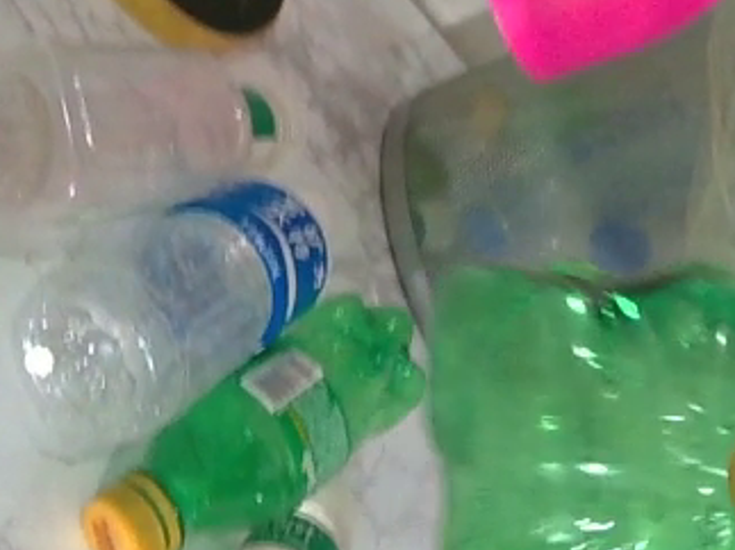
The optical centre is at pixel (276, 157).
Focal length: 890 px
Q: If the gripper's fingertips are the origin and the axes are the camera's (x right, y down, z forward), what are the blue-labelled bottle's coordinates in mm?
A: (-33, 19, 191)
